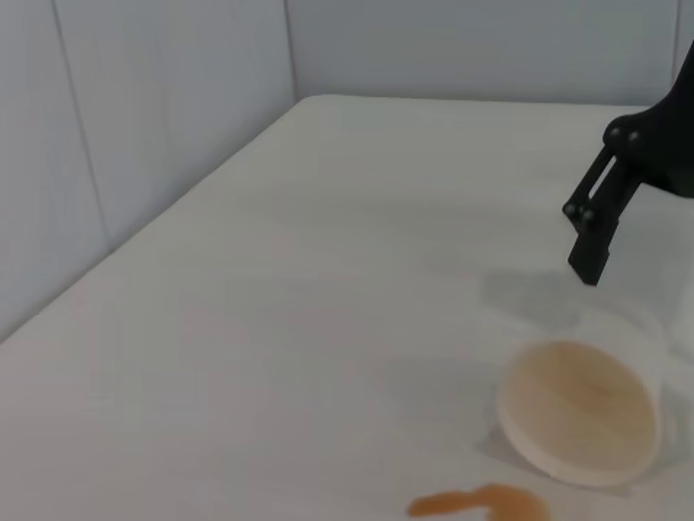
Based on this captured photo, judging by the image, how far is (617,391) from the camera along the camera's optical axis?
0.43 metres

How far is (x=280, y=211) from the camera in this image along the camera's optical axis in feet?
2.32

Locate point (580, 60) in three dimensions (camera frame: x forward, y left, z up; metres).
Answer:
(0.882, -0.232, 0.200)

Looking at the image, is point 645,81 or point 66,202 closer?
point 66,202

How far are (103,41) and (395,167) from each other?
0.27 meters

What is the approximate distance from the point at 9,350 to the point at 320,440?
0.706ft

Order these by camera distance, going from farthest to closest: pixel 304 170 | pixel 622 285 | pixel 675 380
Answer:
pixel 304 170 → pixel 622 285 → pixel 675 380

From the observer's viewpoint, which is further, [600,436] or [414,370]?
[414,370]

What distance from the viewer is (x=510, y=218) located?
0.67 meters

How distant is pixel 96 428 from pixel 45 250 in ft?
0.55

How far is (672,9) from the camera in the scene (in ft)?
2.73

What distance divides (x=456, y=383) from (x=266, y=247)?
21.6 centimetres

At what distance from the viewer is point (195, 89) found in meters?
0.77

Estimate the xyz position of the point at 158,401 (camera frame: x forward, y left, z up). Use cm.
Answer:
(48.8, 10.3, -7.7)

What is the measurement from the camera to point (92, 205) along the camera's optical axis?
635 millimetres

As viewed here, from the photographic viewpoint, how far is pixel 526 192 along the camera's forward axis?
71.1 centimetres

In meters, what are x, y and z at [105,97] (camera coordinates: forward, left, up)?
(0.642, 0.175, 0.118)

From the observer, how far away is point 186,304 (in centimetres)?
58.2

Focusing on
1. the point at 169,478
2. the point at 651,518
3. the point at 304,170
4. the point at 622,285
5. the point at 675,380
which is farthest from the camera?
the point at 304,170

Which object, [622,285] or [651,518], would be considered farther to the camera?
[622,285]

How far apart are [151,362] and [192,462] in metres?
0.10

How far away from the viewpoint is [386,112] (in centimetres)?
91.2

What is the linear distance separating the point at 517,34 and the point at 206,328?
0.50 metres
